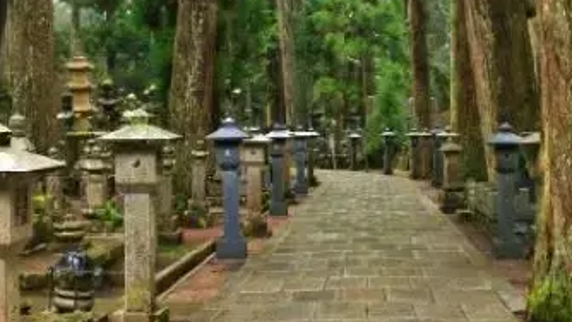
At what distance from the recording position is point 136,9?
18194mm

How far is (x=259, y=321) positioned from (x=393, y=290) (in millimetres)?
1673

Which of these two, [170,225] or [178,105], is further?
[178,105]

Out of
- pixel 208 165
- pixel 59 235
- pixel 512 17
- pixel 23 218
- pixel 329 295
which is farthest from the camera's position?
pixel 208 165

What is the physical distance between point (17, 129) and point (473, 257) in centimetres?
512

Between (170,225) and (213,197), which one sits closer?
(170,225)

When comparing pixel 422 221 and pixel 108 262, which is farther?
pixel 422 221

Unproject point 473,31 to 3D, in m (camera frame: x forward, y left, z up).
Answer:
(13.11, -2.52, 1.74)

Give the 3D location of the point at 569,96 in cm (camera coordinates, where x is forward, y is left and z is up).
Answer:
(657, -193, 44)

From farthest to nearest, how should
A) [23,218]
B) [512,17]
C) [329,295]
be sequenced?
[512,17], [329,295], [23,218]

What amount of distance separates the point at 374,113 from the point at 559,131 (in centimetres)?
2549

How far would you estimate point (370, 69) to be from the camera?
34.1 m

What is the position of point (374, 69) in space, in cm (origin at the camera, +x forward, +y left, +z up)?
(3400, -307, 318)

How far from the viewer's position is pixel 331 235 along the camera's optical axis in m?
13.3

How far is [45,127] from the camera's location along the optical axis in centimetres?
1433

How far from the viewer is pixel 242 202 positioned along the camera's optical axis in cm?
1657

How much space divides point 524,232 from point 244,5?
9050 millimetres

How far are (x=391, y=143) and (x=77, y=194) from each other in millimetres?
15164

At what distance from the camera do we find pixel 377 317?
748 centimetres

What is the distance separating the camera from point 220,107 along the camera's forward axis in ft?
62.7

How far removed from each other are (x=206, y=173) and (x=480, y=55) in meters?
4.75

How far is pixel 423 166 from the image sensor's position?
24928 mm

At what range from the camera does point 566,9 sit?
6.52 metres
